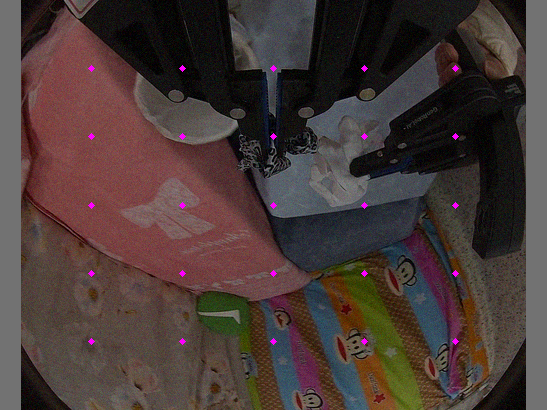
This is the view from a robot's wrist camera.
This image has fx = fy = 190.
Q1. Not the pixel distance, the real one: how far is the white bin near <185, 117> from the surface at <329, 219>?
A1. approx. 27.7 inches

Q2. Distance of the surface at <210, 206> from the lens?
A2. approx. 19.7 inches

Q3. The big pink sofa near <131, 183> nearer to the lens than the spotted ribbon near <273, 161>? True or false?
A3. false

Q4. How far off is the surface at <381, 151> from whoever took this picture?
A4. approx. 5.3 inches

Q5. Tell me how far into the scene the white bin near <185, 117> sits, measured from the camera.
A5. approx. 15.9 inches

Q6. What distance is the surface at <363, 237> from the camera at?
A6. approx. 35.1 inches

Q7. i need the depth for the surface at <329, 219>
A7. approx. 33.4 inches

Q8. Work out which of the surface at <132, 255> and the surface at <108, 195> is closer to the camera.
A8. the surface at <108, 195>

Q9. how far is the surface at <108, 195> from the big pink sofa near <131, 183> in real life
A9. approx. 4.6 inches

